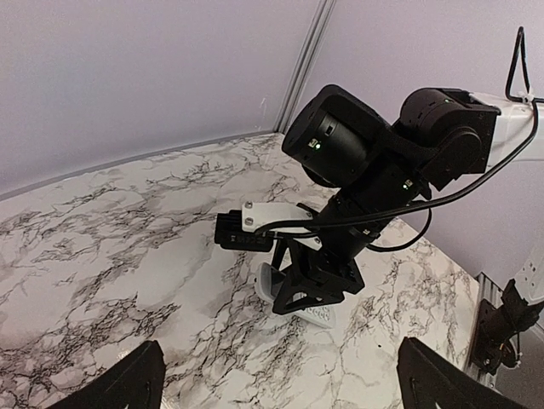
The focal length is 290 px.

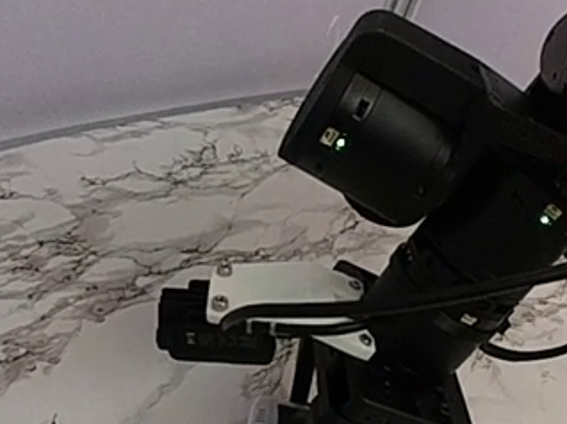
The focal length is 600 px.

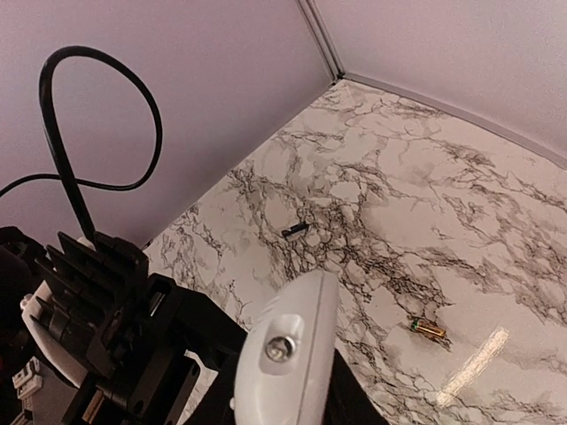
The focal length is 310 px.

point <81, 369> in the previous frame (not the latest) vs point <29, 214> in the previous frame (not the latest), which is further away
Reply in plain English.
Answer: Of point <81, 369> in the previous frame (not the latest) and point <29, 214> in the previous frame (not the latest), the camera is farther from point <29, 214> in the previous frame (not the latest).
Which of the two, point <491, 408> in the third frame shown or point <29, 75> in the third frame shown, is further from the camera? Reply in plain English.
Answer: Of point <491, 408> in the third frame shown and point <29, 75> in the third frame shown, the more distant from the viewpoint is point <29, 75> in the third frame shown.
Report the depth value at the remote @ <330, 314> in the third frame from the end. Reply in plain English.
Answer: From the lens, the remote @ <330, 314> in the third frame from the end is about 356mm away.
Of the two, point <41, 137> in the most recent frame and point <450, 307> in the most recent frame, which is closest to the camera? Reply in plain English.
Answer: Of point <41, 137> in the most recent frame and point <450, 307> in the most recent frame, nearest the camera position is point <450, 307> in the most recent frame.
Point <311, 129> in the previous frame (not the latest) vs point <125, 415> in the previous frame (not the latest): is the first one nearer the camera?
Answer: yes
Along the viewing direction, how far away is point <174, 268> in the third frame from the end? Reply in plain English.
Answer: The scene depth at point <174, 268> in the third frame from the end is 373mm.
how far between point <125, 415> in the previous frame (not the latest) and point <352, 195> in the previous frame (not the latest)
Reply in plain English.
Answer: The distance separating point <125, 415> in the previous frame (not the latest) and point <352, 195> in the previous frame (not the latest) is roughly 198mm.
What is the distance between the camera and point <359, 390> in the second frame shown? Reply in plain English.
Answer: Looking through the camera, point <359, 390> in the second frame shown is about 240mm away.
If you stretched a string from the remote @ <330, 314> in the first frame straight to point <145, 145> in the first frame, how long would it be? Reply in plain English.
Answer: The remote @ <330, 314> in the first frame and point <145, 145> in the first frame sit about 495mm from each other.
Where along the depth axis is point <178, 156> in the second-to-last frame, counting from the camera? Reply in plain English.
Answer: The z-distance from the camera to point <178, 156> in the second-to-last frame is 568mm.
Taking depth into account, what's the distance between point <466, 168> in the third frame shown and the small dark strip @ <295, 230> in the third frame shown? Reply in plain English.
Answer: The distance from point <466, 168> in the third frame shown to the small dark strip @ <295, 230> in the third frame shown is 290mm.
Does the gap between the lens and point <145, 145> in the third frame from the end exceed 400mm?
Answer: yes
